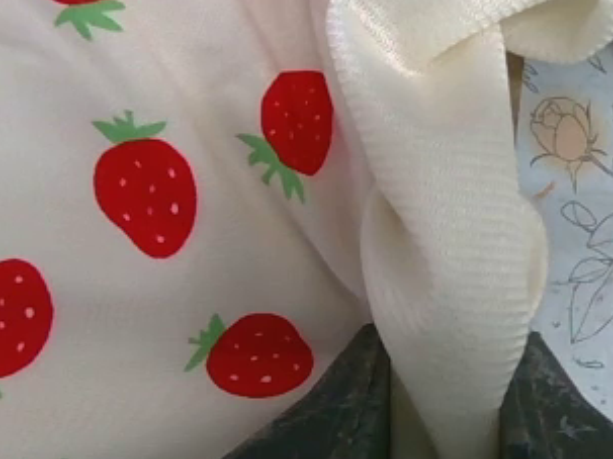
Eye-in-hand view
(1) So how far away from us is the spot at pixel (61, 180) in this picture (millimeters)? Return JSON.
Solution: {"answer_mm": 220}
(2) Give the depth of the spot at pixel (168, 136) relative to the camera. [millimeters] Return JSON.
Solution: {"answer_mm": 215}
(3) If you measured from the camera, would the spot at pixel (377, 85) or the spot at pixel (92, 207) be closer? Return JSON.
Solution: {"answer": "spot at pixel (377, 85)"}
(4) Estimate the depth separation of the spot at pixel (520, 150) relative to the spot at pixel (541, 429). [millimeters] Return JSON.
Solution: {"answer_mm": 148}
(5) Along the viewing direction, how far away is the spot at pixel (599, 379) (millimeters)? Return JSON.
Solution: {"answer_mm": 233}
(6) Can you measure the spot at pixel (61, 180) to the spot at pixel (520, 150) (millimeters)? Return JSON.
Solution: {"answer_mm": 120}
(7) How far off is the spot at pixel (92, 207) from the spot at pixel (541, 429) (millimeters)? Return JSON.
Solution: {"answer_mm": 148}
